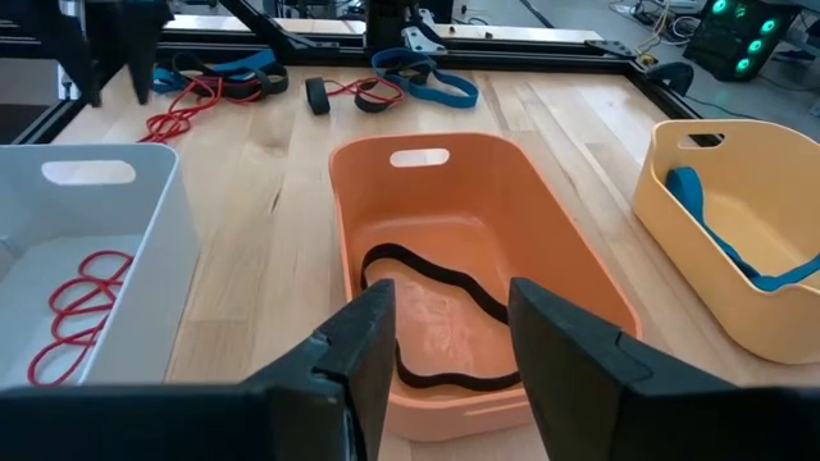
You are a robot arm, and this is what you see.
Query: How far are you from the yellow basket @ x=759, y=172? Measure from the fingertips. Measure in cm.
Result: 42.2 cm.
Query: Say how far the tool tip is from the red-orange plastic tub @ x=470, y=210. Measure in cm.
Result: 25.4 cm.
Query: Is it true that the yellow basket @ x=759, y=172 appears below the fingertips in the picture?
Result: No.
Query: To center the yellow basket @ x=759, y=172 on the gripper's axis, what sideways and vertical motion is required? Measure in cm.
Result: Right 31.3 cm / down 3.0 cm.
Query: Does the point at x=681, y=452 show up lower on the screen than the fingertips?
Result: Yes.
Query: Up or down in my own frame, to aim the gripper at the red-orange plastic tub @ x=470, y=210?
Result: Down.
